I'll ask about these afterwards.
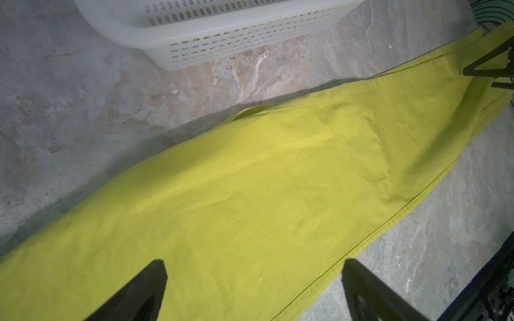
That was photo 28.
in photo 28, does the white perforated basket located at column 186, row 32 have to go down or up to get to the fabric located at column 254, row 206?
down
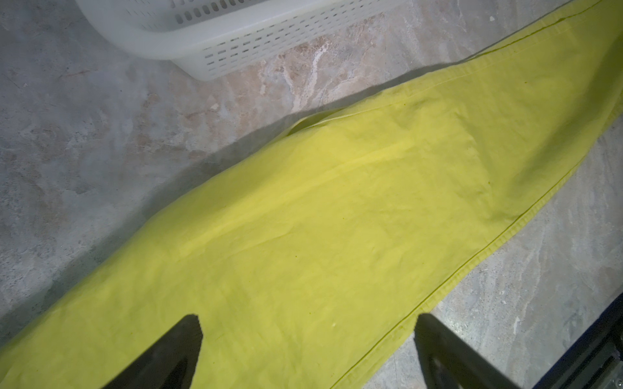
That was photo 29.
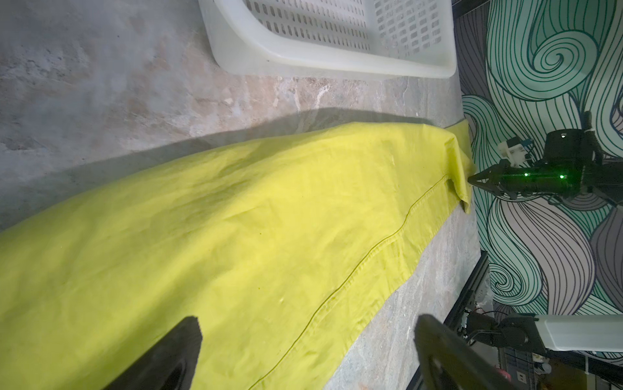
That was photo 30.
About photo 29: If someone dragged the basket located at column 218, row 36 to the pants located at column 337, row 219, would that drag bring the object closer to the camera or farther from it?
farther
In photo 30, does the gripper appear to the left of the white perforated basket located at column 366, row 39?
yes
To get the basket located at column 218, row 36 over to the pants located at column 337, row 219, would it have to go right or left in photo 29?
right
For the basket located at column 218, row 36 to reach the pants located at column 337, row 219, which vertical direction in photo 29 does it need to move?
down
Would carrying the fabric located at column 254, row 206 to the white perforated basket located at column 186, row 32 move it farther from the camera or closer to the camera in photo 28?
closer
